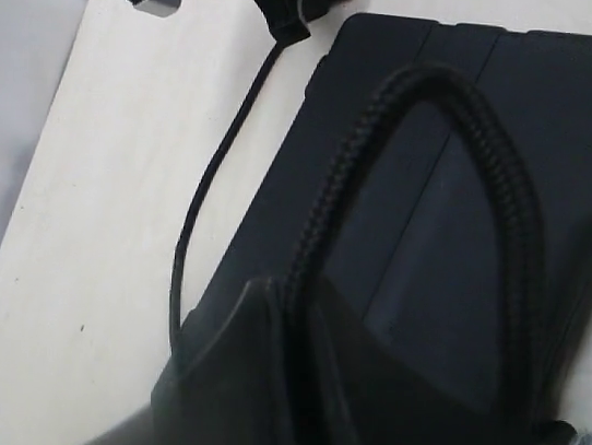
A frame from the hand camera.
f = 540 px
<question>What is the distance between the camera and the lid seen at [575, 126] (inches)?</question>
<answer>It's roughly 9.9in from the lens.</answer>
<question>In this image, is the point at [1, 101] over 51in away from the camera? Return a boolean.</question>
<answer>false</answer>
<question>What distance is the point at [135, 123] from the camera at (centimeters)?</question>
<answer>It's 49.3cm away.</answer>
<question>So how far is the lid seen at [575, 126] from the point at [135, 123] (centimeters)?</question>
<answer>That's roughly 37.1cm.</answer>
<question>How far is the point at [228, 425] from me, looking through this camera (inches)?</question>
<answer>2.5in or so.</answer>
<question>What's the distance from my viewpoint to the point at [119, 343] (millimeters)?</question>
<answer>It's 408mm away.</answer>
